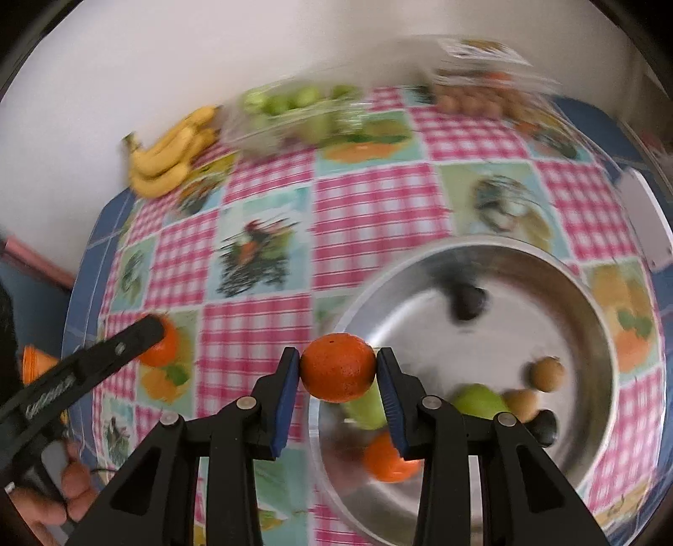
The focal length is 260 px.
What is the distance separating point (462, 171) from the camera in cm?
21.2

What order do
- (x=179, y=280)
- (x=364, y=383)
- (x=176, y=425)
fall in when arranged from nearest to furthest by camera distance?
1. (x=176, y=425)
2. (x=364, y=383)
3. (x=179, y=280)

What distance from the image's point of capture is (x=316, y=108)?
22.7 centimetres

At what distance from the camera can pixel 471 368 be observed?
160mm

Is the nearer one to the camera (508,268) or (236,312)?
(508,268)

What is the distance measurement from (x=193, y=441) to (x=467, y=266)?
18.6 cm

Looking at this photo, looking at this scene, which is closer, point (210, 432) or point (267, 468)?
point (210, 432)

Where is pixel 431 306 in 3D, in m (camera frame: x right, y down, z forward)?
(0.071, 0.013, 0.181)

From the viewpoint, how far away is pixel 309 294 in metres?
0.214

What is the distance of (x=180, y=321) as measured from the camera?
246 millimetres

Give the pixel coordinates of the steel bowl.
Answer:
(586, 297)

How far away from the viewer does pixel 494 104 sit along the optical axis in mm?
215

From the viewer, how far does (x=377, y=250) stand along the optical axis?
0.211 meters

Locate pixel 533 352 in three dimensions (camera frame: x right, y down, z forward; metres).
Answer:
(0.148, 0.048, 0.147)

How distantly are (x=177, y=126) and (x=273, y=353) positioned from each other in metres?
0.407

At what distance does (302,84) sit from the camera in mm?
279

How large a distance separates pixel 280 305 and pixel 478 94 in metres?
0.351

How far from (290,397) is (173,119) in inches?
19.51

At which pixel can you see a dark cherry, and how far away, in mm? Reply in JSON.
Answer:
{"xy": [467, 302], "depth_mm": 159}
